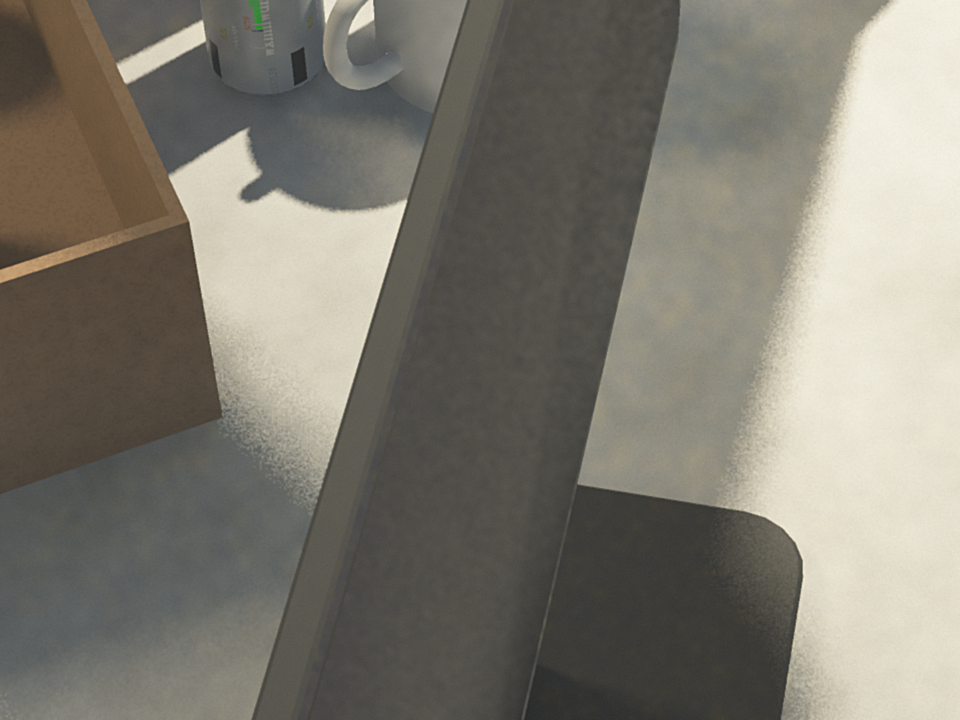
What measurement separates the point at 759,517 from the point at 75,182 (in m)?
0.332

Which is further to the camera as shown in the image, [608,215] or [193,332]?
[193,332]

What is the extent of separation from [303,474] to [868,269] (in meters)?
0.250

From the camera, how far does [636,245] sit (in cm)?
107.1

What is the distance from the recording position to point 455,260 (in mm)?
546

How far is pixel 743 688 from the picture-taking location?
0.930m

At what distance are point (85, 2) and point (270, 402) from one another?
17.3cm

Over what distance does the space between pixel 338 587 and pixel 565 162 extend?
0.856ft

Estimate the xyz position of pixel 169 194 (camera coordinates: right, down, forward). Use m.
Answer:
(-0.113, -0.060, 0.934)

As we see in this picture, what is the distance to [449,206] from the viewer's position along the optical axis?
0.530 m

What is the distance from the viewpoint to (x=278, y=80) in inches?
43.90

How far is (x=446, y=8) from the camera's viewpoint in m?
1.064

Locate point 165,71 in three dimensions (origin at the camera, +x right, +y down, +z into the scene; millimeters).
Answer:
(-139, -128, 1137)

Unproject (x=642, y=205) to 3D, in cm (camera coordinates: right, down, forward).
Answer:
(6.9, -6.5, 108.4)

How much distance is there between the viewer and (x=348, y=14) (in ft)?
3.471

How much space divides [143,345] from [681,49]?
30.6 centimetres

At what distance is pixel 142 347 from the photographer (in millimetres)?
969

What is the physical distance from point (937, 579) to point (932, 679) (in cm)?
4.4

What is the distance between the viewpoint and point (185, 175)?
43.30 inches

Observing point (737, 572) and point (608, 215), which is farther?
point (737, 572)
